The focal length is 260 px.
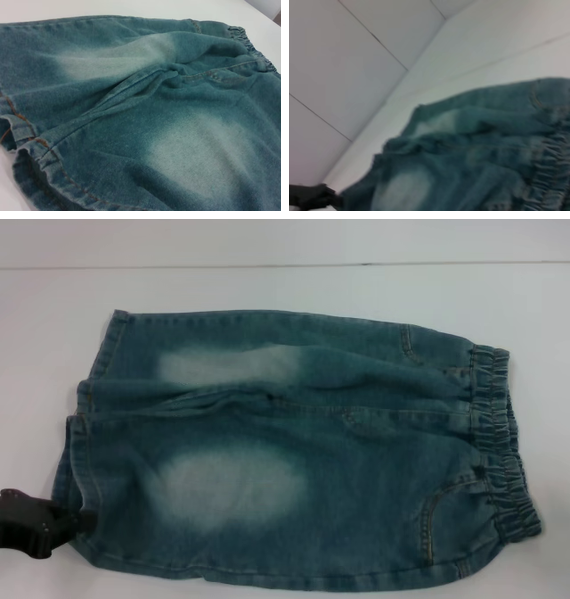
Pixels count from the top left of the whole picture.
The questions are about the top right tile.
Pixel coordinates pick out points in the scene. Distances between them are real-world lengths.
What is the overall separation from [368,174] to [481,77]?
336 millimetres

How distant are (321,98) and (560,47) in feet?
2.583

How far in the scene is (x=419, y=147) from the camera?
0.525 metres

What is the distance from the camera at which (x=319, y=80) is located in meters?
0.954

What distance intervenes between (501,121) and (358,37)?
32.10 inches

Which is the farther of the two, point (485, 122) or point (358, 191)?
point (358, 191)

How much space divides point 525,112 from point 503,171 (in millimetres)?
103

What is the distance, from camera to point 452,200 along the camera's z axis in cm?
37.8

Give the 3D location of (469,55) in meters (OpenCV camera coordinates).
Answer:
(0.108, -0.146, 0.765)

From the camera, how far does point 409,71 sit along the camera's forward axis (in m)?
1.143

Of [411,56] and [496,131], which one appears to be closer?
[496,131]

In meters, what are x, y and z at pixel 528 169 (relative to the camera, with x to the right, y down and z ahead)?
(0.115, 0.075, 0.321)

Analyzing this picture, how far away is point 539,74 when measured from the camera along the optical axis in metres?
0.457

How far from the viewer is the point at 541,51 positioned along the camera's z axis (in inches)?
19.83

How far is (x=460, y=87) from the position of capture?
0.655m

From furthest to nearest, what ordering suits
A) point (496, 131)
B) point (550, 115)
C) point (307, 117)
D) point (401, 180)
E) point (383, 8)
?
point (383, 8), point (307, 117), point (401, 180), point (496, 131), point (550, 115)

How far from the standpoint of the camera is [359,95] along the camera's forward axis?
40.94 inches

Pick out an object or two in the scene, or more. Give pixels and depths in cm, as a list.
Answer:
- waist [548,176]: 29.7 cm
